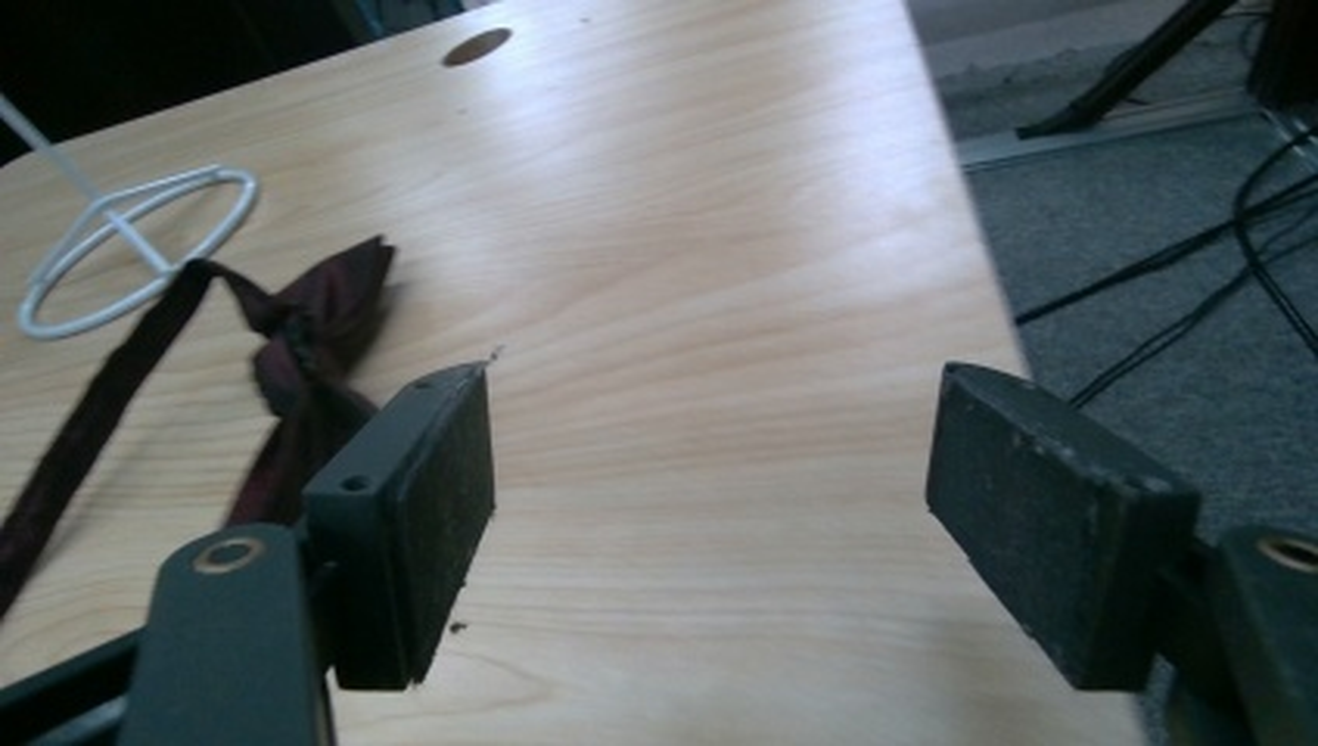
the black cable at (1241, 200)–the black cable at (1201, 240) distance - 0.104 metres
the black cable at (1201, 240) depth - 0.968 metres
